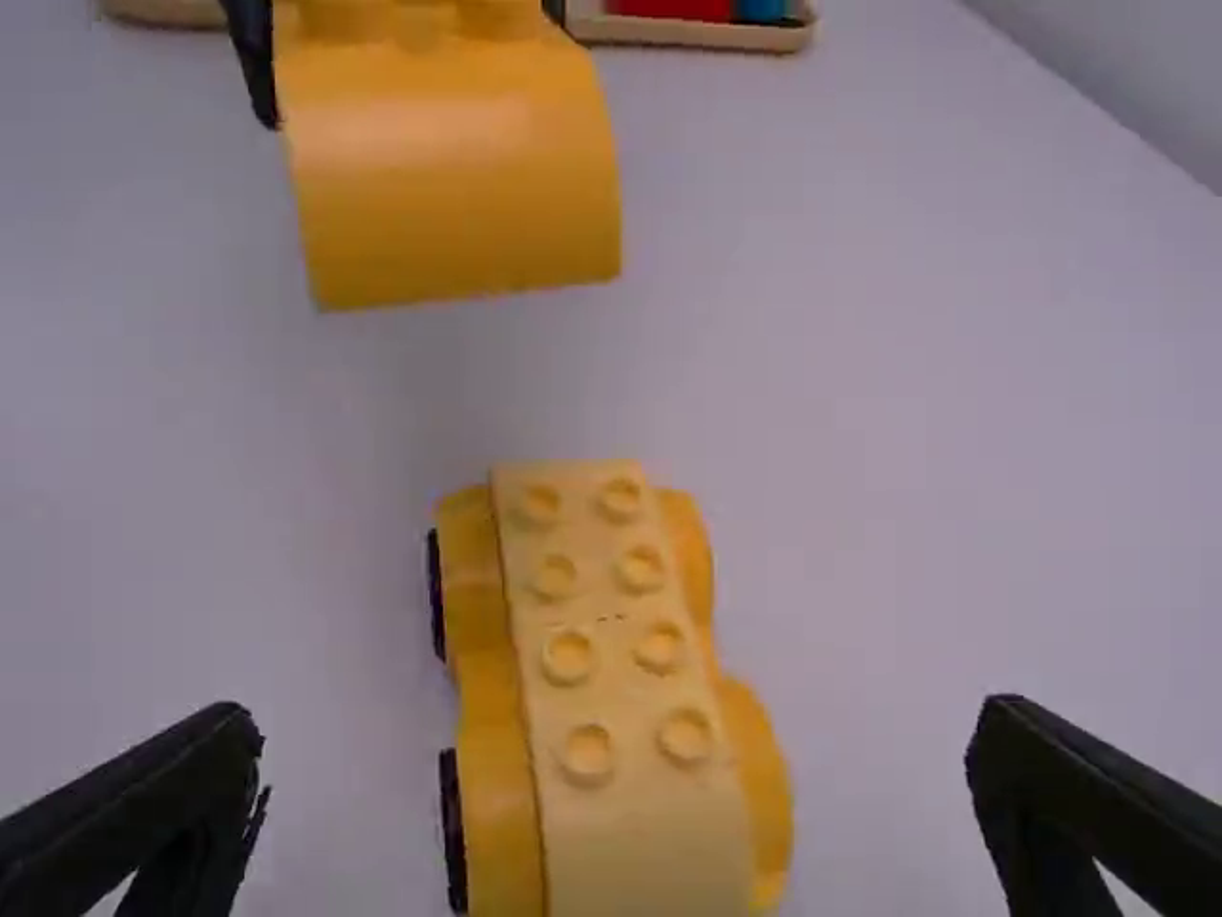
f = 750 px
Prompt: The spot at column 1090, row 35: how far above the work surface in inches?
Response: 0.8

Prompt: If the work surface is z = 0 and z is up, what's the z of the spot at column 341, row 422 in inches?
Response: 0.0

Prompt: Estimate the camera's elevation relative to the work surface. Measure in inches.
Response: 6.1

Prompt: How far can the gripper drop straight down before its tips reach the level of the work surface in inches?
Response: 2.4

